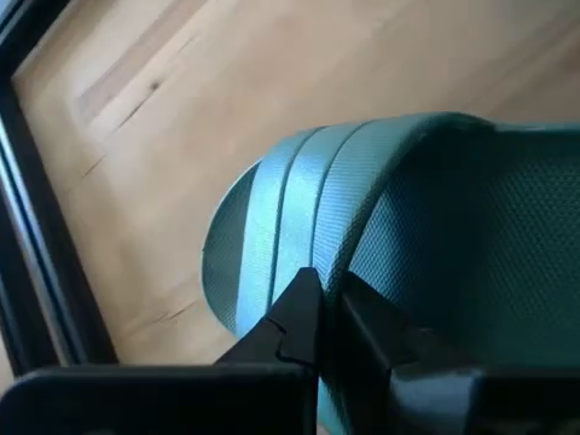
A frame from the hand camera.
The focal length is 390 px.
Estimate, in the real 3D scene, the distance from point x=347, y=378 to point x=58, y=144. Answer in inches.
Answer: Somewhere around 11.7 inches.
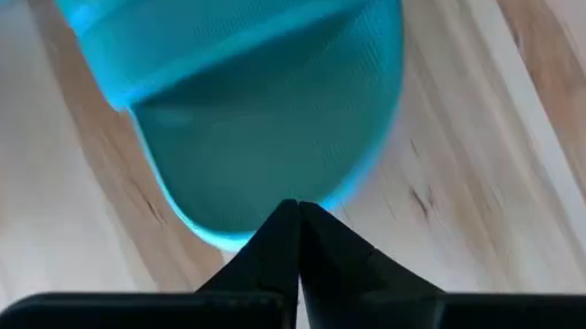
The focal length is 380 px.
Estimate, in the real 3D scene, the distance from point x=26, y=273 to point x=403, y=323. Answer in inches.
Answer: Somewhere around 7.6 inches.
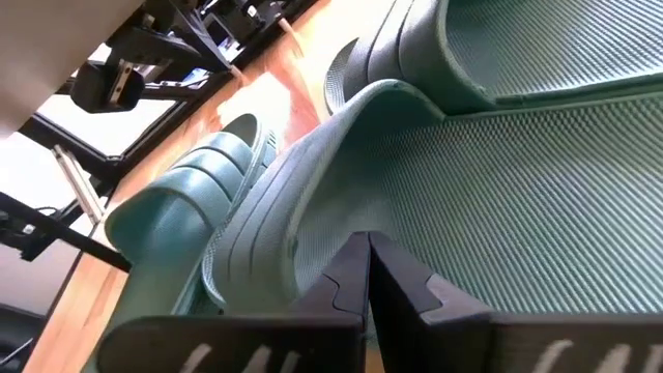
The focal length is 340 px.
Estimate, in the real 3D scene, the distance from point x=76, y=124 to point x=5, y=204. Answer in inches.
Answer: Somewhere around 10.1 inches.
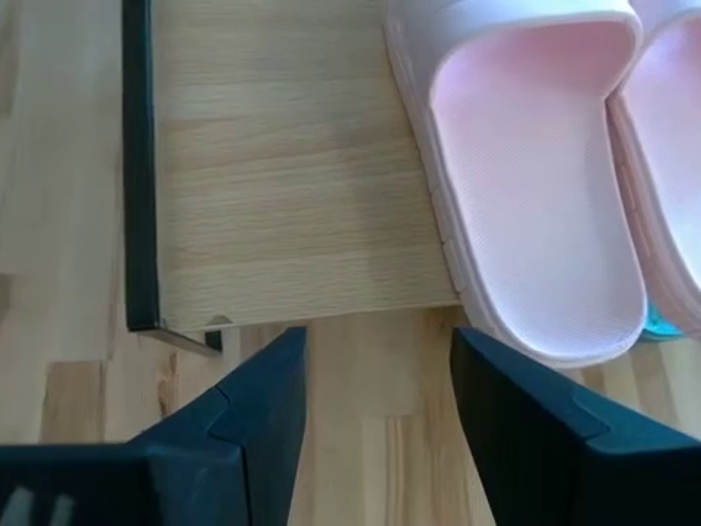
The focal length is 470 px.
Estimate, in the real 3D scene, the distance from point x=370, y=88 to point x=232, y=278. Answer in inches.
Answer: Somewhere around 4.5 inches.
